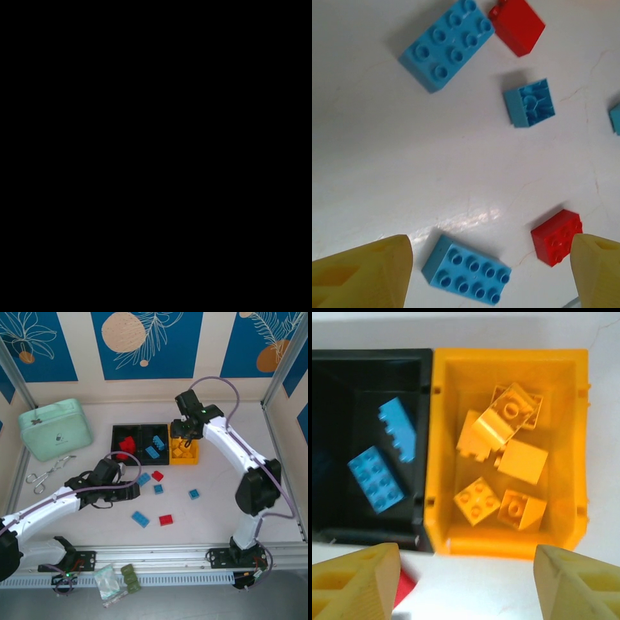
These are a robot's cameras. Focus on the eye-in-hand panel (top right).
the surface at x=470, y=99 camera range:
0.196 m
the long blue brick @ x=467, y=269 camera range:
0.184 m
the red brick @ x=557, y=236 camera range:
0.223 m
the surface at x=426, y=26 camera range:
0.178 m
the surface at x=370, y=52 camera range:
0.164 m
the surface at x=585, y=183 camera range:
0.263 m
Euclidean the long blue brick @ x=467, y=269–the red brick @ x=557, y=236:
0.091 m
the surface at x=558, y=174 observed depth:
0.244 m
